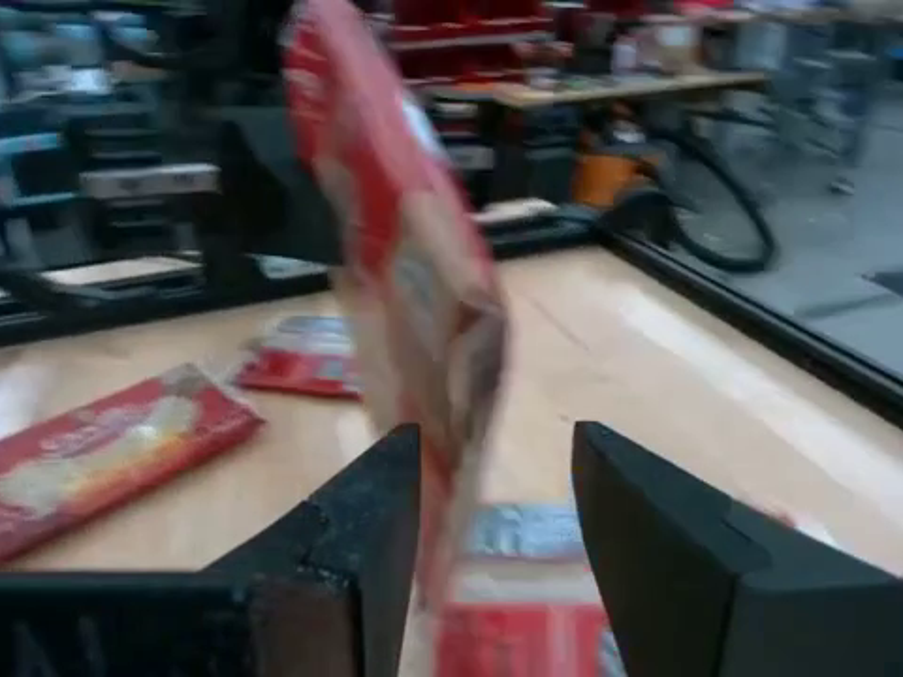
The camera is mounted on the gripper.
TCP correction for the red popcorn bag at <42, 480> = left by 21.7 cm, down by 12.4 cm
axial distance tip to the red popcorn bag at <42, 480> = 17.6 cm
